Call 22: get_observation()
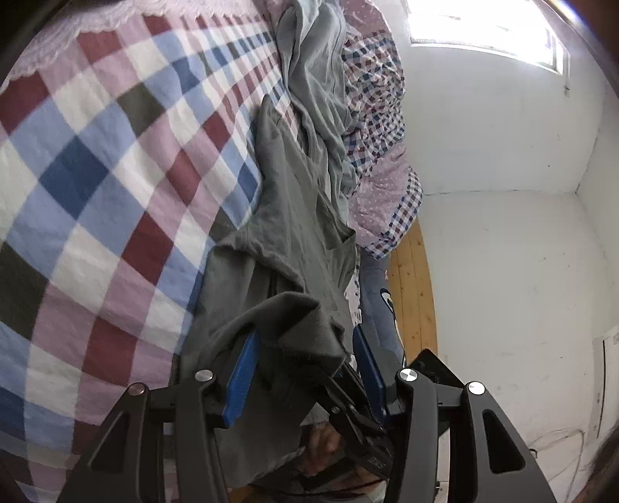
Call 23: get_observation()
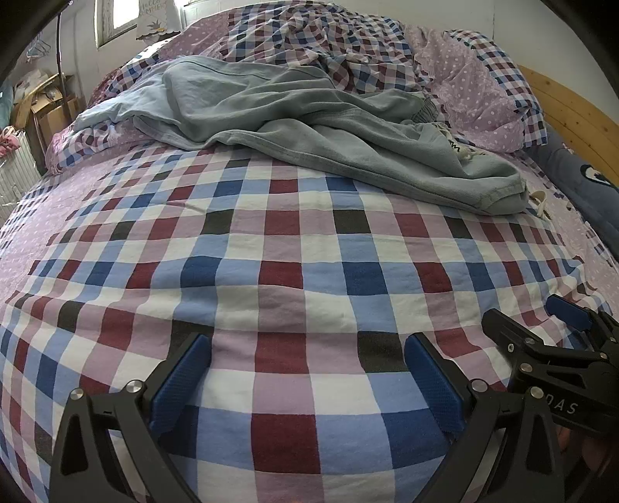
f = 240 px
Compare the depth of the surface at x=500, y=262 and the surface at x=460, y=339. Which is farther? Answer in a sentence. In terms of distance to the camera, between the surface at x=500, y=262 and the surface at x=460, y=339 the larger belongs to the surface at x=500, y=262.
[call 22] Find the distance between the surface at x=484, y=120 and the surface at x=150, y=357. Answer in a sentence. The estimated distance from the surface at x=150, y=357 to the surface at x=484, y=120 is 1790 mm.
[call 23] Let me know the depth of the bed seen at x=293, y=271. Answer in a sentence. The estimated depth of the bed seen at x=293, y=271 from the camera is 138 mm.
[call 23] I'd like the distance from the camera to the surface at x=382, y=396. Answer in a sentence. The z-distance from the camera to the surface at x=382, y=396 is 90 mm.
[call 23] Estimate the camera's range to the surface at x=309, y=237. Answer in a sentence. From the lens, the surface at x=309, y=237 is about 155 mm away.
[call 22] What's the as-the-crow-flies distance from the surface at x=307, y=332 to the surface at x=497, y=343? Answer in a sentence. In the real scene, the surface at x=307, y=332 and the surface at x=497, y=343 are separated by 1503 mm, point to point.
